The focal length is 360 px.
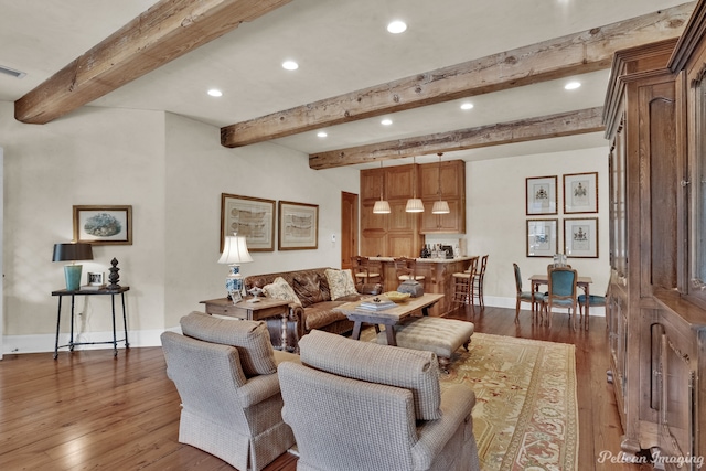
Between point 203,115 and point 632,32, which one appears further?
point 203,115

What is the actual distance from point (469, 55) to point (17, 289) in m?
5.42

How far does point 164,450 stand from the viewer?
2246 mm

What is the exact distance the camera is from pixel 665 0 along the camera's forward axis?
2.38 metres

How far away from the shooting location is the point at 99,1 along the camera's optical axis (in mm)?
2455

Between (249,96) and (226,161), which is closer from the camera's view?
(249,96)

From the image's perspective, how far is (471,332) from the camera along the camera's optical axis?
3.97 metres

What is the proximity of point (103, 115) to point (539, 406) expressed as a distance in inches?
217

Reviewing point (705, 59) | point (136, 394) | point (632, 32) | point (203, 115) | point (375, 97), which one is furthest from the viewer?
point (203, 115)

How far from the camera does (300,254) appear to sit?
6.59m

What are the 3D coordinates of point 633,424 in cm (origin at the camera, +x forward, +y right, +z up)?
(217, 168, -113)

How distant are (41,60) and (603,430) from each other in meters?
5.43

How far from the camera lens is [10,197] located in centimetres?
412

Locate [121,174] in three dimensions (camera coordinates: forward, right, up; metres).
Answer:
(4.46, -2.84, 0.74)

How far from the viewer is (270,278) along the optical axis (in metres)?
4.62

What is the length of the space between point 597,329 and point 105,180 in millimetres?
6889

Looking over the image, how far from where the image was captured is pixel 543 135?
15.5 ft

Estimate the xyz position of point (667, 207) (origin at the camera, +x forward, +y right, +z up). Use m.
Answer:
(2.06, 1.79, 0.16)

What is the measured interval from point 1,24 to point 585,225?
7731 mm

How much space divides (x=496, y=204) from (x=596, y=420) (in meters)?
5.08

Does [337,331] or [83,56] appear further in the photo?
[337,331]

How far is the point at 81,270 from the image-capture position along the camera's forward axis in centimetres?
418

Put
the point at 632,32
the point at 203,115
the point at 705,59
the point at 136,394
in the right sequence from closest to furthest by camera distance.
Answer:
the point at 705,59 < the point at 632,32 < the point at 136,394 < the point at 203,115
